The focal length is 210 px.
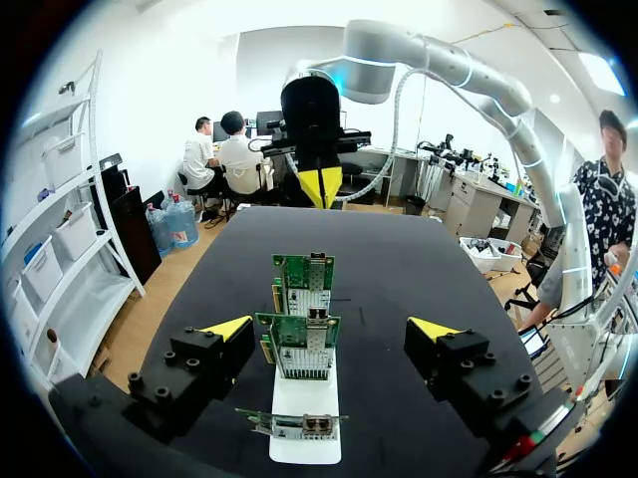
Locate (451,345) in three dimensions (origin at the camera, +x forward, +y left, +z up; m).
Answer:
(0.065, -0.048, -0.040)

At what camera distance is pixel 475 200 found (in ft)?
4.967

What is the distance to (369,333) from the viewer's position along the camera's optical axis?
12.01 inches

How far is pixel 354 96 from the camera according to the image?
0.304 meters

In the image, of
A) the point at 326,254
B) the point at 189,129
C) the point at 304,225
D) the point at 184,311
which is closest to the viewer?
the point at 184,311

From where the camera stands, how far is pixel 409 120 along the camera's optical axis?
236.3 cm

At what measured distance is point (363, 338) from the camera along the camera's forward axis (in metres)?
0.297

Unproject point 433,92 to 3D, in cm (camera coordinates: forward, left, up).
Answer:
(208.4, -145.3, 211.6)

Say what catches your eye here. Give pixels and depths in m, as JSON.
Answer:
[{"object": "green cards", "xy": [306, 282], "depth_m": 0.228}]

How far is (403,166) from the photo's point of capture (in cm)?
258.9

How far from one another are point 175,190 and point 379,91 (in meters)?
2.622

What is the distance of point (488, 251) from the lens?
156.5 centimetres

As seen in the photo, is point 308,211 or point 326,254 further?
point 308,211

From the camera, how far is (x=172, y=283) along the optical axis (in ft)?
4.173

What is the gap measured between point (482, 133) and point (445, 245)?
311.6 centimetres

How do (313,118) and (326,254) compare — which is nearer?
(313,118)

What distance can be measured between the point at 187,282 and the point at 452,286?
56.0 cm

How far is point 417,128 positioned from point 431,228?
252.5 centimetres
